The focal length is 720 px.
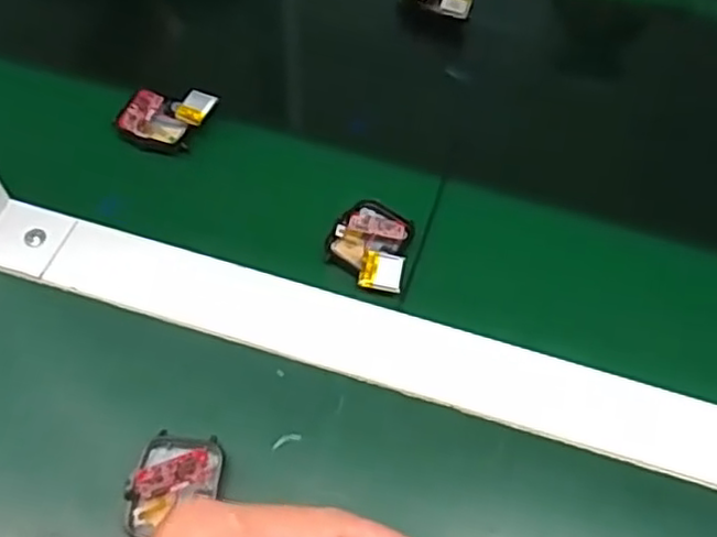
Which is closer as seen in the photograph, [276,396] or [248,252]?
[276,396]

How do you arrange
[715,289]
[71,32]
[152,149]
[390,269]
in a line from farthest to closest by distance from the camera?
[71,32] > [715,289] > [152,149] > [390,269]

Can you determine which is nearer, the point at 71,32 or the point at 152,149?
the point at 152,149

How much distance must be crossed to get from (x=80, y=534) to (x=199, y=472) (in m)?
0.056

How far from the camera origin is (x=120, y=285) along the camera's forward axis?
385mm

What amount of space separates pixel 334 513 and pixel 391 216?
185 mm

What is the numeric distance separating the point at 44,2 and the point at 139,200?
0.885 meters

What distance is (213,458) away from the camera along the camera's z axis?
317 millimetres

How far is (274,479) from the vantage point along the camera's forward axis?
1.083ft

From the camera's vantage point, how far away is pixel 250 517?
9.51 inches

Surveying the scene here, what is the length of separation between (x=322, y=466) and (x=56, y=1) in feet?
3.388

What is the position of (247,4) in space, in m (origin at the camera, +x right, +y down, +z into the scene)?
(-0.119, -0.284, 0.772)

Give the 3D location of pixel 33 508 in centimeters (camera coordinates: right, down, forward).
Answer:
(-14.0, 10.3, 31.8)

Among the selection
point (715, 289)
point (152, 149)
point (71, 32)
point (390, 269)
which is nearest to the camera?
point (390, 269)

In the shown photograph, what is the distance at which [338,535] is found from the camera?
25.2 centimetres

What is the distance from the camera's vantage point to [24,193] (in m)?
0.403

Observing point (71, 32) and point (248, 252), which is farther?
point (71, 32)

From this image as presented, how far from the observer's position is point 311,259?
38.8 centimetres

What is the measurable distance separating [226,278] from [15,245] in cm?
11.1

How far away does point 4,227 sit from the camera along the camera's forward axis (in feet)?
1.266

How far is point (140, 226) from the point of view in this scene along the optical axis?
378 mm

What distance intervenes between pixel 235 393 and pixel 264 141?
173 mm

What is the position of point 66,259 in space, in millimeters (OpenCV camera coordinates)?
(-152, -5, 382)
